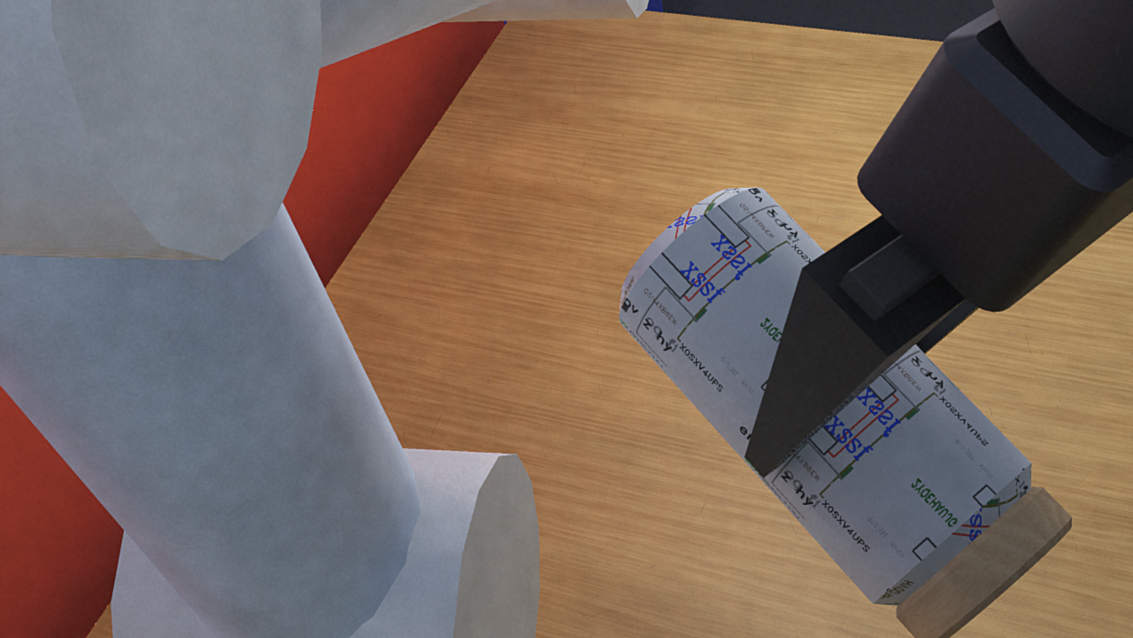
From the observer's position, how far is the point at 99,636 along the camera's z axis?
70.1 centimetres

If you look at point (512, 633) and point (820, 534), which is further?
point (512, 633)

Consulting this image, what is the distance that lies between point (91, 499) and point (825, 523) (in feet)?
1.523

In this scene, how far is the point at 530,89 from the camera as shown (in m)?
0.960

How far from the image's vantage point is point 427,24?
48.3 cm

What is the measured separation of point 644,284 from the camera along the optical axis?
1.352 ft

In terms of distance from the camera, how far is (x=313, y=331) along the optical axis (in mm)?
361

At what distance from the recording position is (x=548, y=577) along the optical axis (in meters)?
0.685

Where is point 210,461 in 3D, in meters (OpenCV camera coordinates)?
(-0.089, 0.035, 0.349)

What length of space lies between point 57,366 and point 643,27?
0.730 metres

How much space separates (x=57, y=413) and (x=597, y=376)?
1.515ft

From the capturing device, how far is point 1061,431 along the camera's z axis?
0.699 metres

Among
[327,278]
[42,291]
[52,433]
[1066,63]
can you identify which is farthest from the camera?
[327,278]

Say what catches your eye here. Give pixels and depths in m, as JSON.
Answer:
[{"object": "jar", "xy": [875, 464], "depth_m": 0.383}]

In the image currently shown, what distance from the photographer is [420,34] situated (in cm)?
96.3

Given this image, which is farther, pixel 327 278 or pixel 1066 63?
pixel 327 278

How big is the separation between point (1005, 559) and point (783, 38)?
637 mm

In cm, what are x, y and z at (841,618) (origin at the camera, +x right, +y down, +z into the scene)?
(12.7, 13.8, 64.6)
